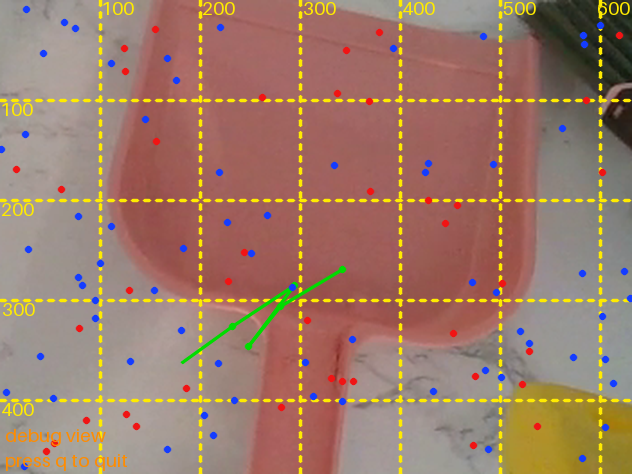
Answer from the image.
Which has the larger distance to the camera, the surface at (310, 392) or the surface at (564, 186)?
the surface at (564, 186)
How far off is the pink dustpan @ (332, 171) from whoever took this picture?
25.8 centimeters
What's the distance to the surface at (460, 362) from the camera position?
25.3 centimeters
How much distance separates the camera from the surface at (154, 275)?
23.4 centimeters
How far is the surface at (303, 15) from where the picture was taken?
26.7 centimeters
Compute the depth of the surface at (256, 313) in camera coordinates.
23.7 centimeters
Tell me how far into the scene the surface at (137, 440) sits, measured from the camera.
22.7 centimeters
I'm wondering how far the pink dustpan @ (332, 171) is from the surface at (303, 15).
6.3 centimeters
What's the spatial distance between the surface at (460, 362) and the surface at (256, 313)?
7.3 centimeters
